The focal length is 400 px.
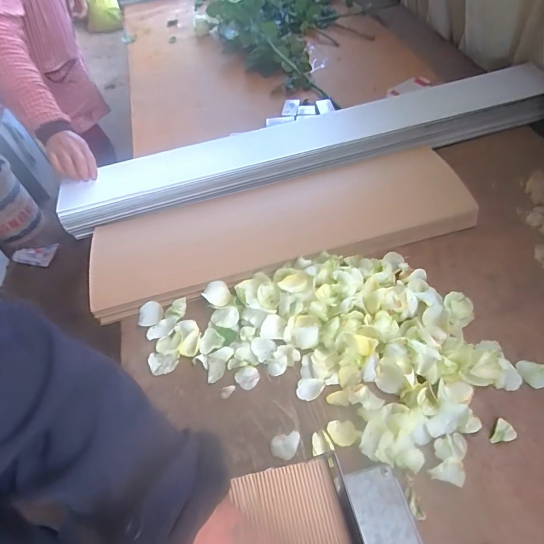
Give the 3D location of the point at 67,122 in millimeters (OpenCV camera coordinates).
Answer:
(-434, -317, 865)

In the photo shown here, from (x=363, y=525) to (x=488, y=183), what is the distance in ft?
2.146

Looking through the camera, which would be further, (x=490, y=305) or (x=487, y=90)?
(x=487, y=90)

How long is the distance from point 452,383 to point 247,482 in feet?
1.106

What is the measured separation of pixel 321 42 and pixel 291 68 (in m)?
0.243

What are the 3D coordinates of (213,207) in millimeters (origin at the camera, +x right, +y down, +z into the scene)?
(-118, -130, 818)

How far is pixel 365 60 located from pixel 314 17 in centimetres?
28.5

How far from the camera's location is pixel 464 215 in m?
0.713

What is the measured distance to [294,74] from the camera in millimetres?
1102

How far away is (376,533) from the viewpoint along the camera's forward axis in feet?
1.490

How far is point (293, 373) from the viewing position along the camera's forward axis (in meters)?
0.605

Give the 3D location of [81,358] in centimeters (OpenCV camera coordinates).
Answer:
(-13.1, 6.0, 27.8)

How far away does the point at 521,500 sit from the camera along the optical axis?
474 millimetres

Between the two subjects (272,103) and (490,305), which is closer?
(490,305)

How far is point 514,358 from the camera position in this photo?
57.7cm

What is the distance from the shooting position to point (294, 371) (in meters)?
0.607

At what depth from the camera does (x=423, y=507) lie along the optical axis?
0.480 m

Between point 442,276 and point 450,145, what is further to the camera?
point 450,145

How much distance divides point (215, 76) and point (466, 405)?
1.099 meters

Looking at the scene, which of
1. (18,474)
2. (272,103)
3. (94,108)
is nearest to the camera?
(18,474)

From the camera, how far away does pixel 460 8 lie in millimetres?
1111

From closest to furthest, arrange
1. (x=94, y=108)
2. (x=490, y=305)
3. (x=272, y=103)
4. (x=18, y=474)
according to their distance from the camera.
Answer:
(x=18, y=474) → (x=490, y=305) → (x=272, y=103) → (x=94, y=108)

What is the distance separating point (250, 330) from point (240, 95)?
77.9cm
